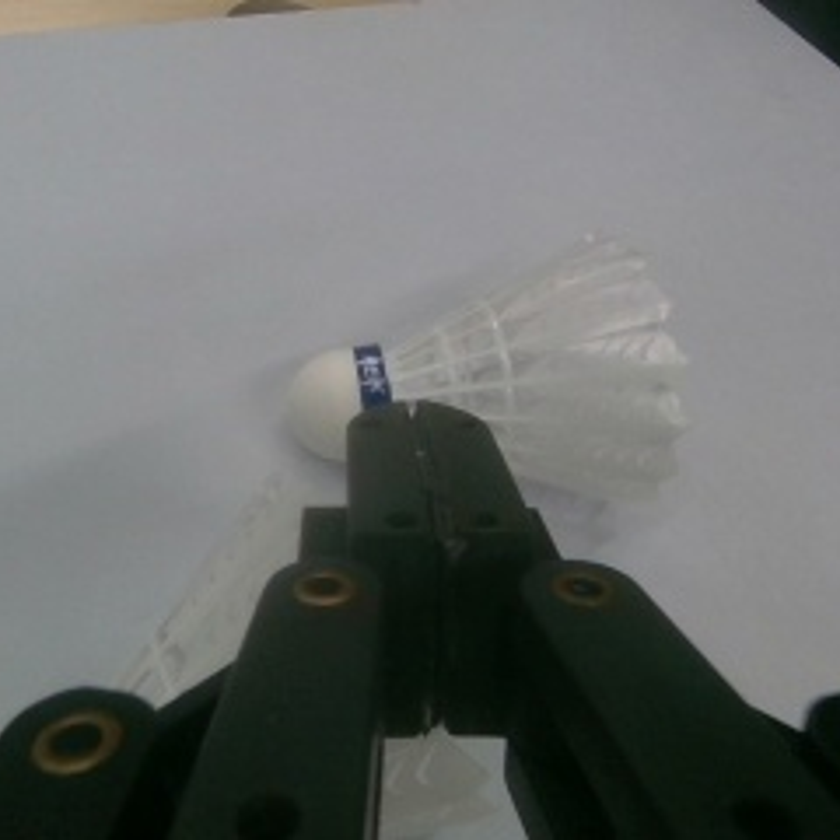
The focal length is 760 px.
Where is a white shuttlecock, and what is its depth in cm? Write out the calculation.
Pixel: (554, 358)
Edge pixels: (306, 367), (684, 367)
Apparent size = 684 - 306 = 378 px
Real size: about 7.8 cm
Depth = focal length * real size / apparent size = 760 * 7.8 / 378 = 15.7 cm
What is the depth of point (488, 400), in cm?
15.9
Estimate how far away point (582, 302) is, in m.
0.158
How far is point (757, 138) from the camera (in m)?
0.315
